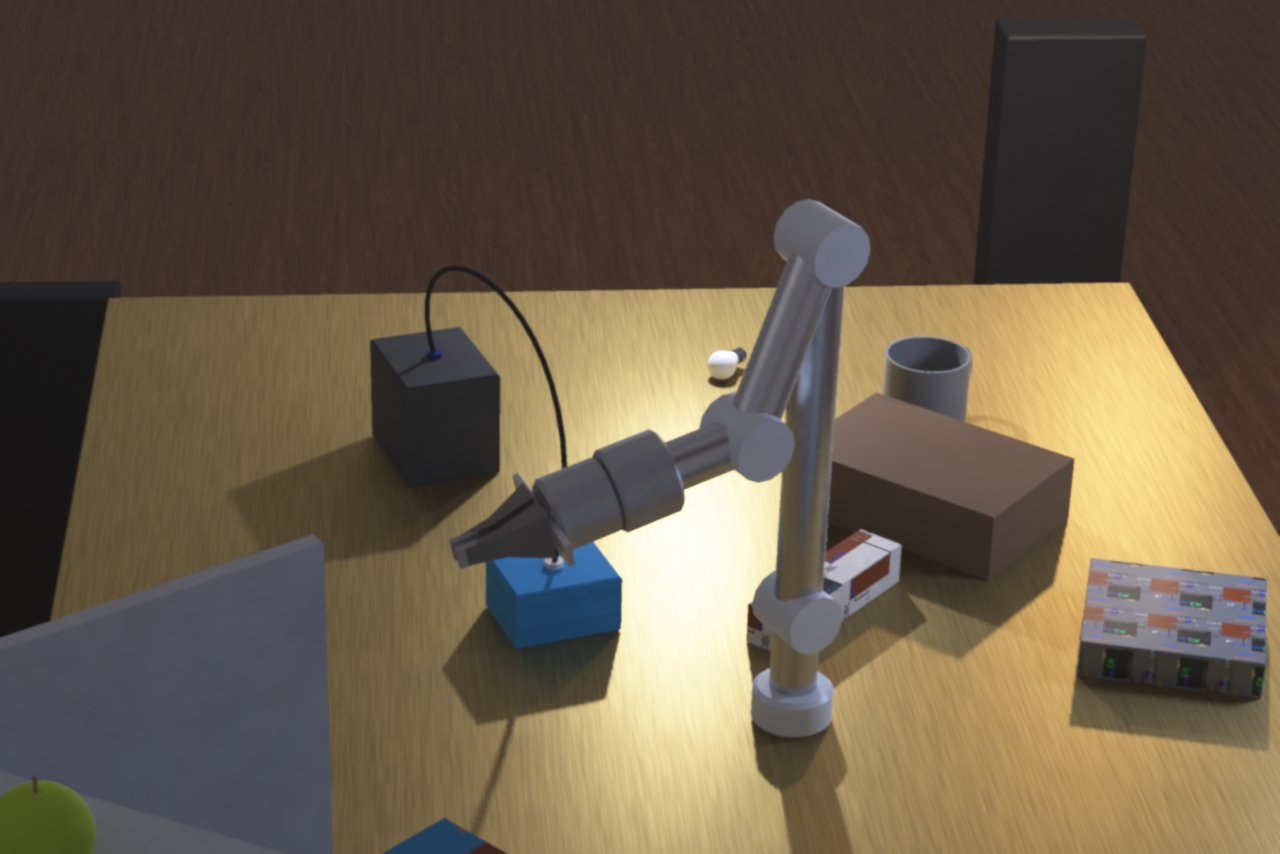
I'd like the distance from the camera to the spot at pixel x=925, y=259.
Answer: Roughly 5.48 metres from the viewpoint.
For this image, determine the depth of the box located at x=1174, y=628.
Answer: Looks like 2.56 metres.
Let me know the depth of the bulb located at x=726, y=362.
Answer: Its depth is about 3.05 metres.
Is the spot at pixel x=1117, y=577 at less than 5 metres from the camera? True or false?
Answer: true
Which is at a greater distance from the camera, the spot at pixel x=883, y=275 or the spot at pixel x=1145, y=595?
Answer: The spot at pixel x=883, y=275 is farther.
